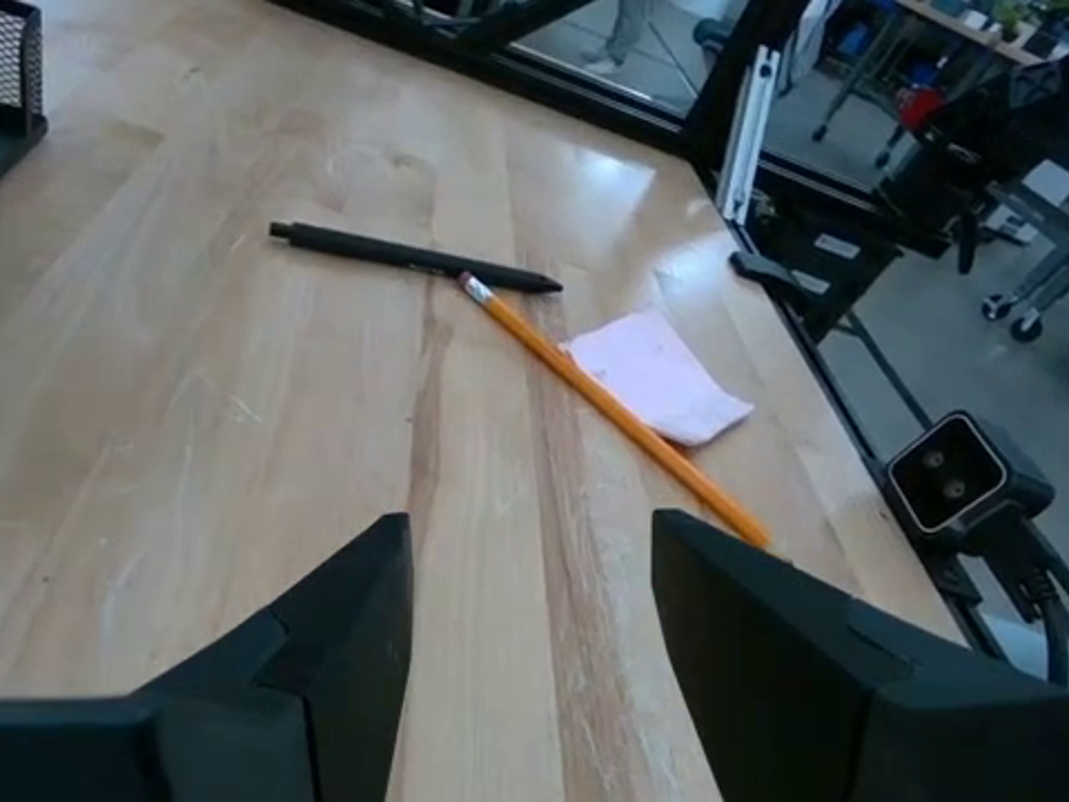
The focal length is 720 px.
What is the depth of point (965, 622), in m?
0.287
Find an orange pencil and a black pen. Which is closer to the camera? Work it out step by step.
Orange pencil: at (704, 488), depth: about 28.4 cm
Black pen: at (312, 237), depth: about 31.7 cm
Depths: 28.4 < 31.7
Answer: orange pencil
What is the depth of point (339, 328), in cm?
28.4
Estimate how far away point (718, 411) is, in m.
0.335
